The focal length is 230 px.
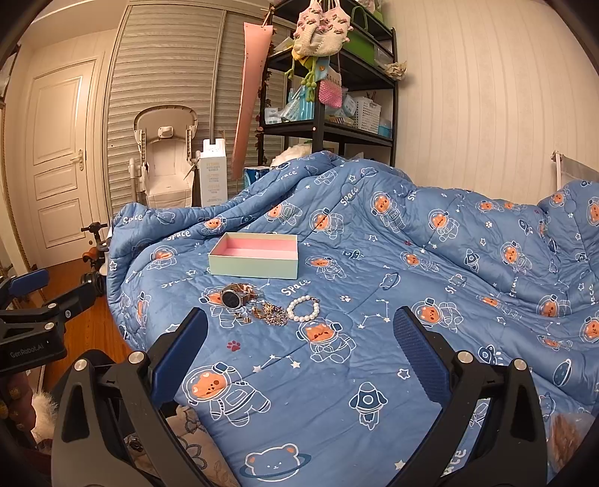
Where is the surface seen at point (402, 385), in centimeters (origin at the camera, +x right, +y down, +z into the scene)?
(14.1, 19.6, 24.6)

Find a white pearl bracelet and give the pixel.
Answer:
(303, 308)

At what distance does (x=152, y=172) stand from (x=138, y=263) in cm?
118.7

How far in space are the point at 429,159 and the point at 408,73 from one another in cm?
65.6

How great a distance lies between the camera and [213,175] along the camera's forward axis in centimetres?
88.4

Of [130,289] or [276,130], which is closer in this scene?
[130,289]

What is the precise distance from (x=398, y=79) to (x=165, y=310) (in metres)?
1.739

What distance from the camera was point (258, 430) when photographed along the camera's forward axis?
0.611 feet

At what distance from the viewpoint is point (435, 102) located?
1.110 meters

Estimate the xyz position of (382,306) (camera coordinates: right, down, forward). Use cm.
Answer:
(16.6, 12.9, 42.4)

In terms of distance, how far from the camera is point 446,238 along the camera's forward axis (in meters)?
0.563

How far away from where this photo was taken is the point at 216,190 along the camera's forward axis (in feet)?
2.996

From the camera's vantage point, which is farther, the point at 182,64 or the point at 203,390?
the point at 182,64

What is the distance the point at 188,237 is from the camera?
2.037ft

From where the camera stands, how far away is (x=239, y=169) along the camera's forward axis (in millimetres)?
1178

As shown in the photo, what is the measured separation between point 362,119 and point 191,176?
1.189 meters

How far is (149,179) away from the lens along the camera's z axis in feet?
4.244

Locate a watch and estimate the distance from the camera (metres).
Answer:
(232, 297), 0.403 metres

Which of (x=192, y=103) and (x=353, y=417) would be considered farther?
(x=192, y=103)
